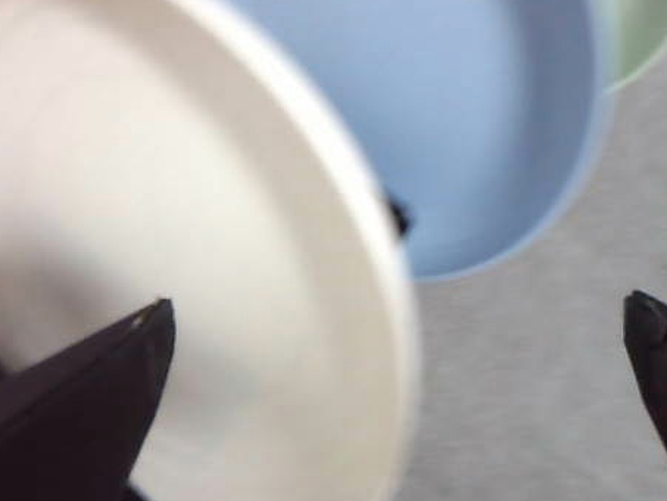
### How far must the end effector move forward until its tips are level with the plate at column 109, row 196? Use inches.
It's 3.4 in.

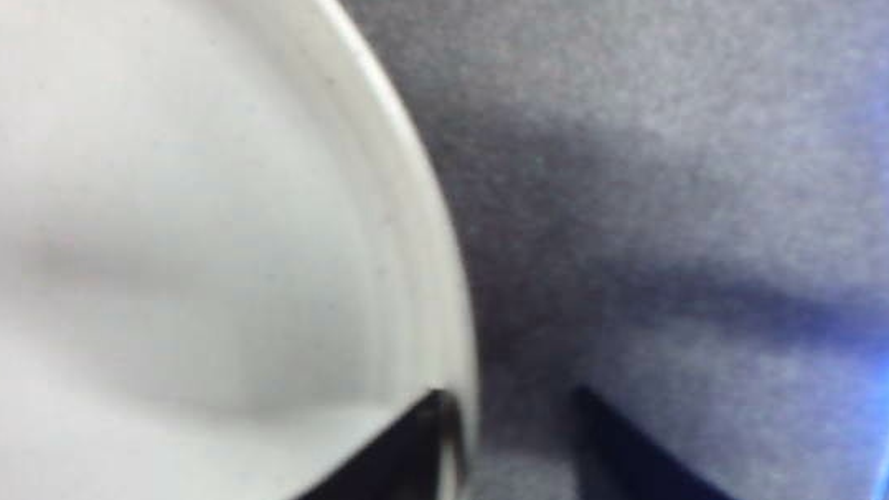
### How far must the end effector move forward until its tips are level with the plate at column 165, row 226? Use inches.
It's 0.9 in.

